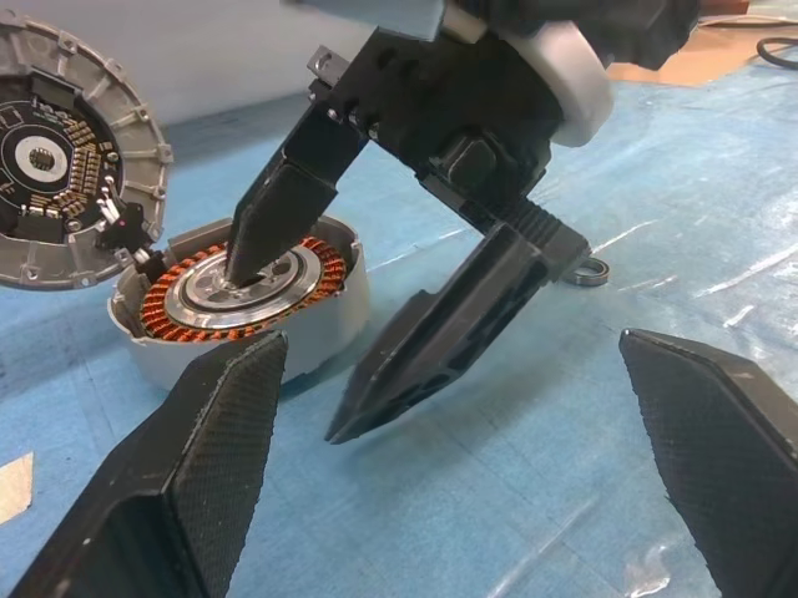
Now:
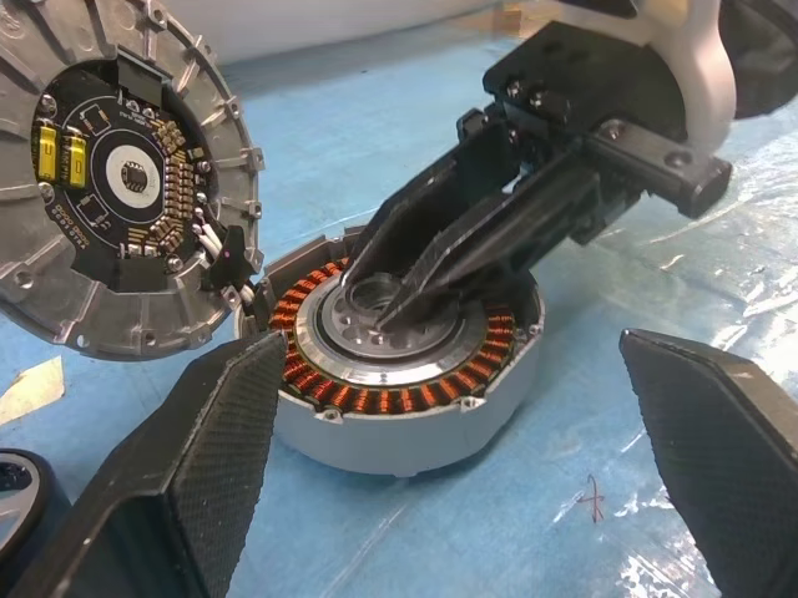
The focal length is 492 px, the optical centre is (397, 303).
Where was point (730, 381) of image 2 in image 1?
on the gripper
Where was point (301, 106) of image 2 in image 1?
hidden
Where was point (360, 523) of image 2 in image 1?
out of view
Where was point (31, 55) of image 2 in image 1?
out of view
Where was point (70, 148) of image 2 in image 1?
out of view
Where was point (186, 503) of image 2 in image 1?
on the gripper
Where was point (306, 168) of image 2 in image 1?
hidden
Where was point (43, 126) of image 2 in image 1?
out of view
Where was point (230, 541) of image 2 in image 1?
on the gripper
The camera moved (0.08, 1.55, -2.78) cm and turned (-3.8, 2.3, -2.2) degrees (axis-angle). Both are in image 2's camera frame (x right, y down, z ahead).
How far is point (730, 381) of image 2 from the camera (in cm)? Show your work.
Same point in image 1: it moves with the camera, so can't triangulate
Estimated depth ~ 7.3 cm
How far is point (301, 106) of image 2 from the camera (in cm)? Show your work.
Same point in image 1: hidden, so can't triangulate
Estimated depth ~ 43.1 cm
